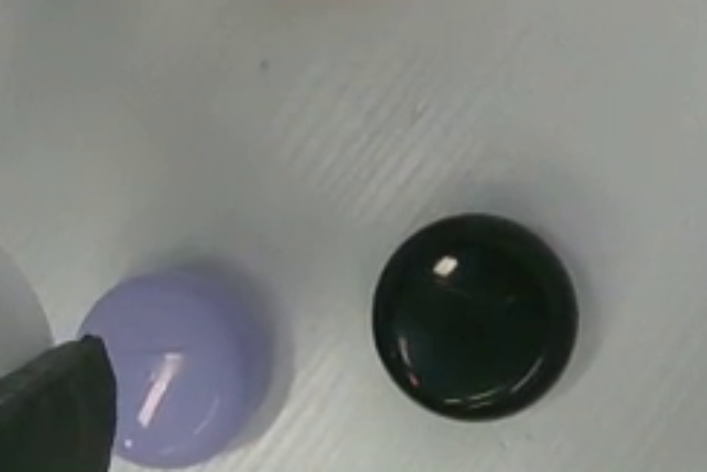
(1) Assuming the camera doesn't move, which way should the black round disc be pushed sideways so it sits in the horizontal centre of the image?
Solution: left
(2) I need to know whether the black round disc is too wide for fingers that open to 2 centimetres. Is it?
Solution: yes
